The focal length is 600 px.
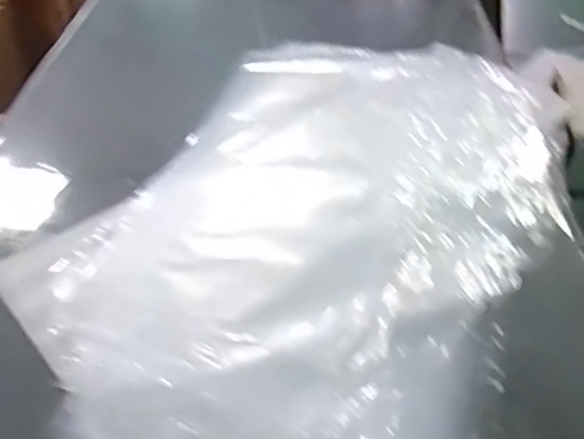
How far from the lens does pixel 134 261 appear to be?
0.665 m

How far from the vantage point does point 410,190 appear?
2.337 ft

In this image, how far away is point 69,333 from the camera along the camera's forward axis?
1.953 ft

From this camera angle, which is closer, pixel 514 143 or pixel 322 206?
pixel 322 206

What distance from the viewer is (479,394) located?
0.513 meters

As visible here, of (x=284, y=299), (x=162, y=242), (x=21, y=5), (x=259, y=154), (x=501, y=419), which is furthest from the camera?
(x=21, y=5)

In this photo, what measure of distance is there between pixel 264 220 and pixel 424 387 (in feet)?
0.891

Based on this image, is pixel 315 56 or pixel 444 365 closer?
pixel 444 365

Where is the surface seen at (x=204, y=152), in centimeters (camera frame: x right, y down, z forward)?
(-11.4, -8.6, 79.4)

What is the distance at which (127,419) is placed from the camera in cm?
51.6

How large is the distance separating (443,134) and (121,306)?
0.467m

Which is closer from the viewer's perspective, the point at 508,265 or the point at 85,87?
the point at 508,265

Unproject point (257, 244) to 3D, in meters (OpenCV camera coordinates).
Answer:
(-0.039, 0.028, 0.675)

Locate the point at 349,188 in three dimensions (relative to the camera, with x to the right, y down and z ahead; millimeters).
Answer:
(70, -37, 722)

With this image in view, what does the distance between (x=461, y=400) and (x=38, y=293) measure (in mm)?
444

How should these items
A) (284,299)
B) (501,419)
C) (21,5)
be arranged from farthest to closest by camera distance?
1. (21,5)
2. (284,299)
3. (501,419)

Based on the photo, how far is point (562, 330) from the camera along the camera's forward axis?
0.551 m

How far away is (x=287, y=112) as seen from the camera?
86.1 centimetres

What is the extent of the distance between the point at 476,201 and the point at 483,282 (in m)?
0.128

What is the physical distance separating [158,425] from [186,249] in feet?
0.712

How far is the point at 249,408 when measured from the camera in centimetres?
52.5

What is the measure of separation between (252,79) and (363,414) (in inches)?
23.24

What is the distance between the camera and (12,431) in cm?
58.6
